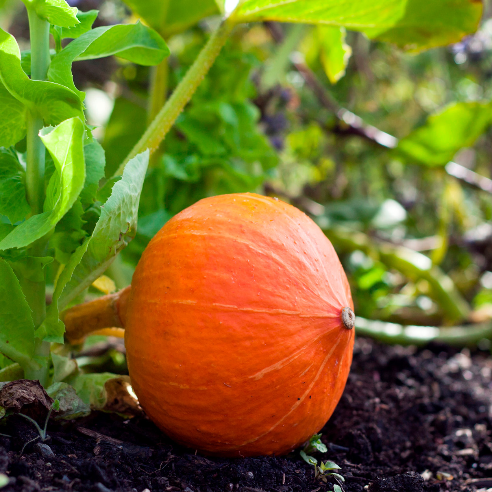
Quick check: width of the orange pumpkin (mm)? Leave out the unit.
180
dist the orange pumpkin at pixel column 238, row 327 to the hairy plant stem at pixel column 36, row 193 (mm)? Leave out the unit.
168
How far is the orange pumpkin from me, looking through this camera (mm)? Leave out the unit.
552
